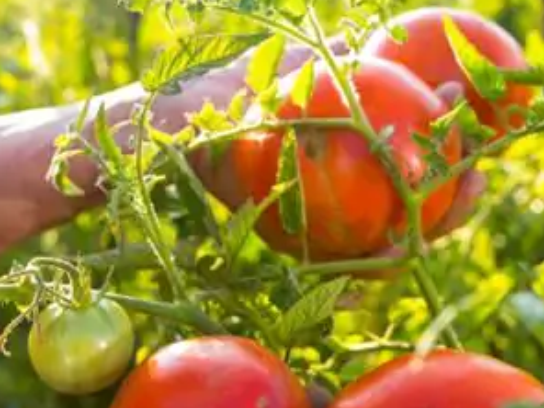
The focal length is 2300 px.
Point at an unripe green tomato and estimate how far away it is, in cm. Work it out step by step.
Location: (81, 346)
Edge pixels: (30, 361), (133, 331)
Apparent size = √((133 − 30)² + (361 − 331)²) = 107 px
True size ≈ 4.1 cm
Depth = focal length × true size / apparent size = 2300 × 4.1 / 107 = 88.1 cm
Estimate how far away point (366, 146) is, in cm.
94.9
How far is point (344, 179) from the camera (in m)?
0.948
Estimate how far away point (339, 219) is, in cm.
95.9
